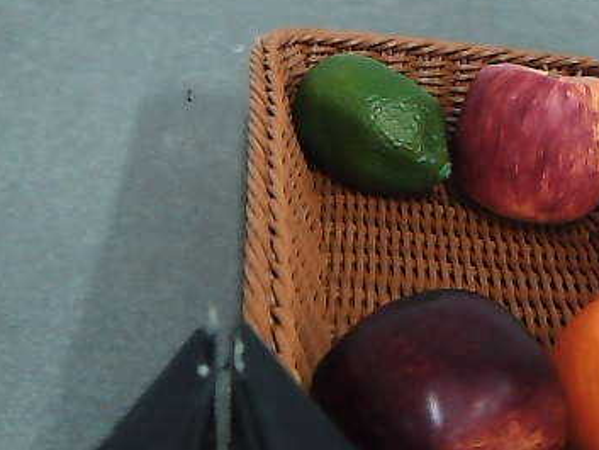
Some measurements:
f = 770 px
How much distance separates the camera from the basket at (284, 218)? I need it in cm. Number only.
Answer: 25.8
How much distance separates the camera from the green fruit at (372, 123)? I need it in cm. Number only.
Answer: 35.2
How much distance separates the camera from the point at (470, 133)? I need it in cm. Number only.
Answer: 35.7
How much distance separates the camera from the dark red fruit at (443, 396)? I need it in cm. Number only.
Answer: 20.4
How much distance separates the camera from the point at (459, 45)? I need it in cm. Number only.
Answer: 41.1
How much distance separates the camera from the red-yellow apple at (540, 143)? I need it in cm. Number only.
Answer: 33.7
